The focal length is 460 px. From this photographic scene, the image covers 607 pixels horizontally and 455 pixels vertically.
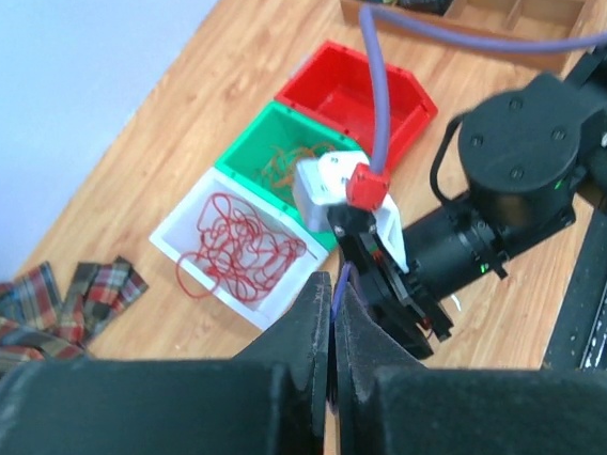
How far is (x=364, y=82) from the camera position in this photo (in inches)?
25.54

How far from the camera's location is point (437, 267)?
28.8 centimetres

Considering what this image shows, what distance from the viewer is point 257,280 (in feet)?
1.93

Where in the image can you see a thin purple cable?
[342,282]

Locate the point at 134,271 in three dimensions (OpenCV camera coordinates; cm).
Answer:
(-23.4, 6.2, 65.6)

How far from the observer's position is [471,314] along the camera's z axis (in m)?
0.51

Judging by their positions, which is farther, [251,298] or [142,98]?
[142,98]

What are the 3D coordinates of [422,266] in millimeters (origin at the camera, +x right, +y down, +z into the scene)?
(76, 25, 289)

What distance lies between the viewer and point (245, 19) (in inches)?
32.58

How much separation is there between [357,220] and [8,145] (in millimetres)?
594

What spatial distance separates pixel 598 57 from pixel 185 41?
0.73 meters

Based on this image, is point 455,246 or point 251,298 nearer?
point 455,246

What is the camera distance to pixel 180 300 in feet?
2.03

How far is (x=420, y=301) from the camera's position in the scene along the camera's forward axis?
279mm

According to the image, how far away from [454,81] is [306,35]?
0.27 meters

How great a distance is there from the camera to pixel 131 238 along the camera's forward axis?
68.4cm

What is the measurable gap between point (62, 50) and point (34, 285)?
1.100 feet

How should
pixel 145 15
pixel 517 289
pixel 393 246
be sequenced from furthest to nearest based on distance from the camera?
pixel 145 15
pixel 517 289
pixel 393 246

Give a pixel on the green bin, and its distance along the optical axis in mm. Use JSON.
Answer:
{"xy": [249, 151], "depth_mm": 622}
